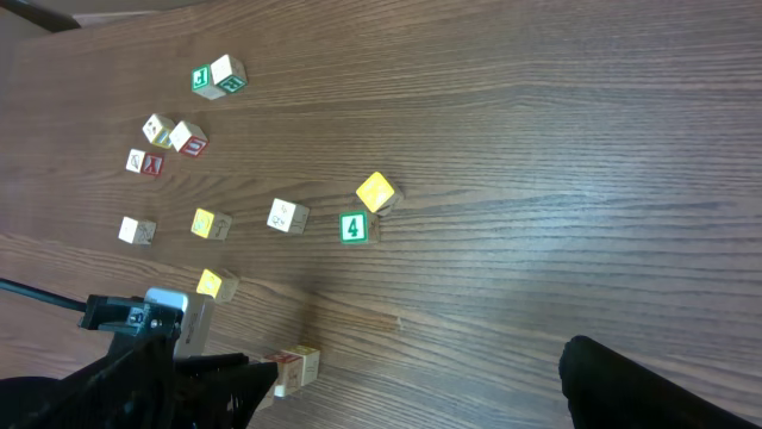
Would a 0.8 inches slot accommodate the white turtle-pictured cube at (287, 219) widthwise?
nope

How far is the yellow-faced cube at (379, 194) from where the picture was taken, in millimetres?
369

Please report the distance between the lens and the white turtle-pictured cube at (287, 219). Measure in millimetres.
410

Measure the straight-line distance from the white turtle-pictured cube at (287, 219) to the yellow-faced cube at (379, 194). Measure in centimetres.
10.8

